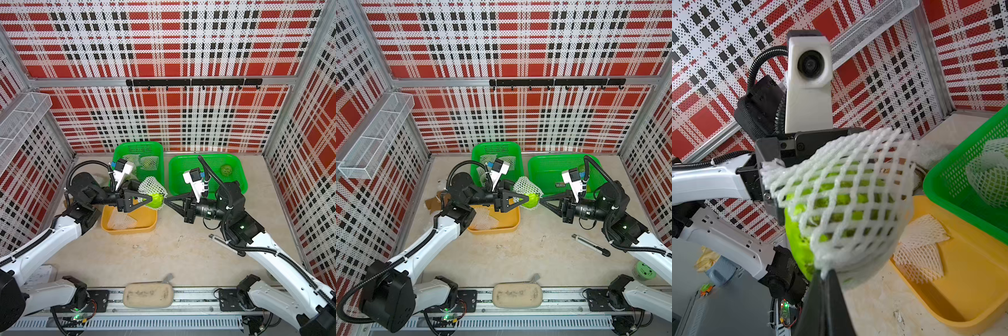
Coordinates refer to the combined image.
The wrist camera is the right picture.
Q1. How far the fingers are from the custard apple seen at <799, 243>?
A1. Roughly 21 millimetres.

